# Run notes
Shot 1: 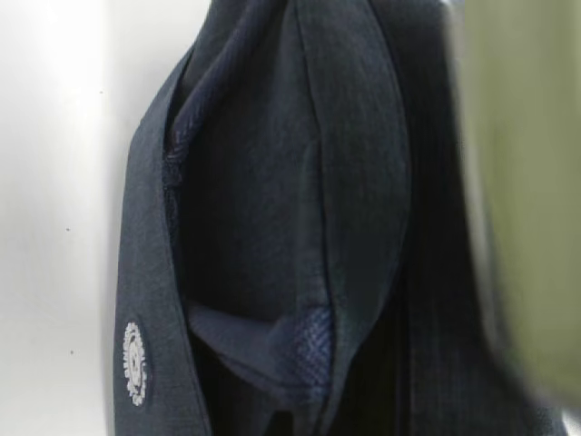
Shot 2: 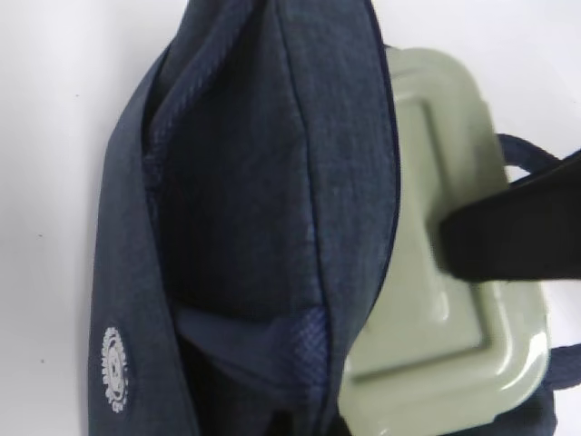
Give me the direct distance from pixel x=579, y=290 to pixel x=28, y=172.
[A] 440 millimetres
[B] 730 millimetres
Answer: A
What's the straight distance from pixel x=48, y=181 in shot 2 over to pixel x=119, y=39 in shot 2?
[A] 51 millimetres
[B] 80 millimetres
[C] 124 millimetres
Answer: C
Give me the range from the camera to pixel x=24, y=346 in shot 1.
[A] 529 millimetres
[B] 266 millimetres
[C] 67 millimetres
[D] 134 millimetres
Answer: B
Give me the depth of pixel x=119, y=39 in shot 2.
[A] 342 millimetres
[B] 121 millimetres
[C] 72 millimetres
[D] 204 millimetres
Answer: A
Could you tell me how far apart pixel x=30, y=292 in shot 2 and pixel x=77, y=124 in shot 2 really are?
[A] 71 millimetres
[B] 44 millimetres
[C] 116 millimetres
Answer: C
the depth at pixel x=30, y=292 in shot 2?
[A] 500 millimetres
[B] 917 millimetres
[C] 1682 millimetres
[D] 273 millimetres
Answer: D
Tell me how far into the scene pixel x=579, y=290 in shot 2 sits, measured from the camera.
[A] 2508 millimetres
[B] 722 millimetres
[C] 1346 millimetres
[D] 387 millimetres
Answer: D
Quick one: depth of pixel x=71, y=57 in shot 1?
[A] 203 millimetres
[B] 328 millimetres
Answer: B
